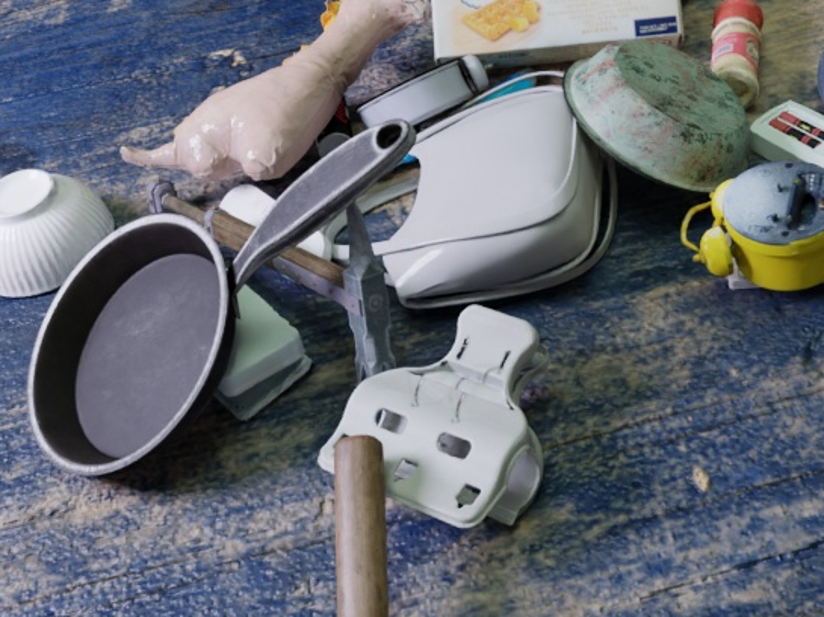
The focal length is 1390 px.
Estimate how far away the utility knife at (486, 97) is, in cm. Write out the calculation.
Edges: (401, 161), (534, 73)
Real size parallel to the image plane ≈ 13.3 cm
Apparent size = √((534 - 401)² + (161 - 73)²) = 159 px
Distance = focal length × real size / apparent size = 1390 × 13.3 / 159 = 116.3 cm
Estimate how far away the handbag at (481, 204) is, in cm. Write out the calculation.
Edges: (374, 243), (609, 243)
Real size parallel to the image plane ≈ 17.8 cm
Apparent size = 609 - 374 = 235 px
Distance = focal length × real size / apparent size = 1390 × 17.8 / 235 = 105.3 cm
